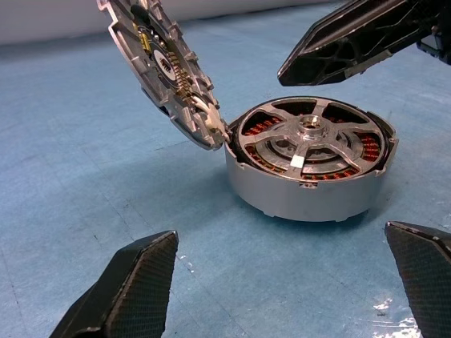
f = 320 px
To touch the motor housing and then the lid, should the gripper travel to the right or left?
Left
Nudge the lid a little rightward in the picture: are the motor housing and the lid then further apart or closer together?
Closer together
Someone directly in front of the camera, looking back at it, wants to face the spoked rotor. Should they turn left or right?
Left
